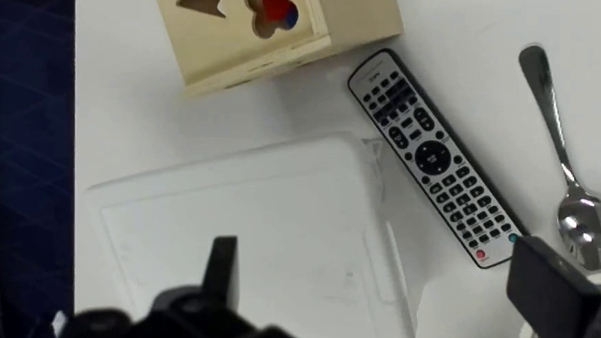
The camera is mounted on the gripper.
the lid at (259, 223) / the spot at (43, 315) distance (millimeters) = 2402
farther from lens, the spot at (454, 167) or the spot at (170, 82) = spot at (170, 82)
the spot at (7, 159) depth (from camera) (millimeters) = 2135
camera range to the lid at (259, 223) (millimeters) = 404
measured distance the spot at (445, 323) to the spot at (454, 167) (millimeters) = 158
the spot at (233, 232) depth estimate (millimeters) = 421
